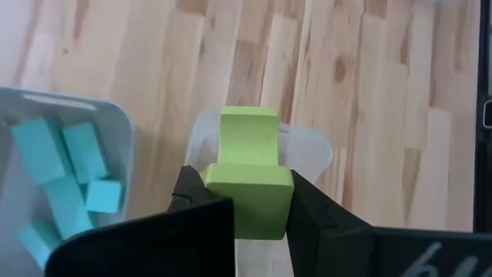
Determine the physical width of the cyan cube near 104,189. (Unit: cm) No need to be exact. Leave out the unit. Answer: 3
between the cyan bar block near 38,235 and the lime green block near 257,185 which is further from camera Answer: cyan bar block
Range to the cyan cube near 104,189 in cm? No need to be exact. Leave out the unit. Answer: 25
What's the length of the vector from the lime green block near 257,185 to the cyan bar block near 38,235 in cm? No need to be exact. Leave out the unit. Answer: 26
